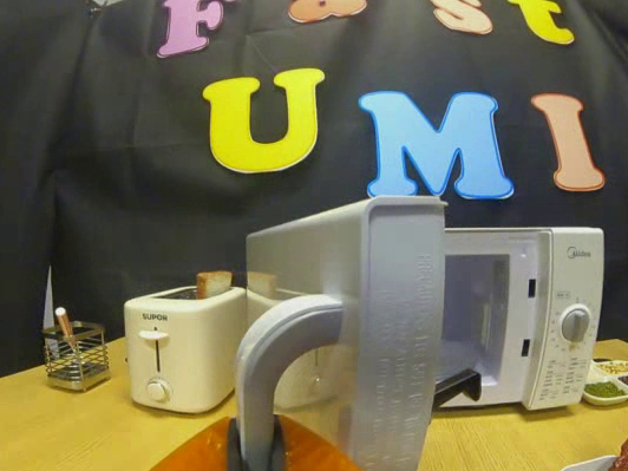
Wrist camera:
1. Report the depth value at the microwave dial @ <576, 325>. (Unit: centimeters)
about 33.0 cm
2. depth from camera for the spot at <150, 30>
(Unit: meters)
about 1.011 m
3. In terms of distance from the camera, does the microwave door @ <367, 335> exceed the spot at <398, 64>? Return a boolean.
false
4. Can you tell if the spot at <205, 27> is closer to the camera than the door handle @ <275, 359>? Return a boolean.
false
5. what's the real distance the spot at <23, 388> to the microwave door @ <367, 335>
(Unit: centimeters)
about 60.2 cm
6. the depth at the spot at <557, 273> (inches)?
about 13.4 in
